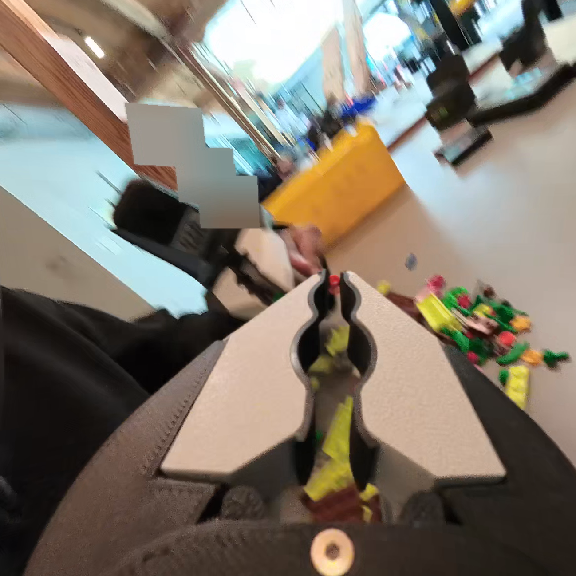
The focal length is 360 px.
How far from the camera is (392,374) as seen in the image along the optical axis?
81 millimetres

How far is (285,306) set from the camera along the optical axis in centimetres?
11.0

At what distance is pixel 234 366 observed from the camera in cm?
8.9

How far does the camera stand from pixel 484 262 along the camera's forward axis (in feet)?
0.842

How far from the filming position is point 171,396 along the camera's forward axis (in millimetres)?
82

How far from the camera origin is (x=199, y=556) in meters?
0.049

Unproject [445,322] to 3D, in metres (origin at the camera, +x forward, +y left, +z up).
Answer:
(0.220, -0.104, -0.024)

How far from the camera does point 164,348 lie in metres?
0.495

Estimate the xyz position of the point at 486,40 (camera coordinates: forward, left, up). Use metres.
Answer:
(3.788, -2.179, 2.665)

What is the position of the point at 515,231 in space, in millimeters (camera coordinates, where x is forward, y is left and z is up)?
(256, -176, 42)

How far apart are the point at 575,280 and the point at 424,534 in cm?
20.1

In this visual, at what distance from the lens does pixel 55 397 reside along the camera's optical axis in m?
0.337

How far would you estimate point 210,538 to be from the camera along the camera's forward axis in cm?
5.1

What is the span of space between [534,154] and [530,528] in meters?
0.376
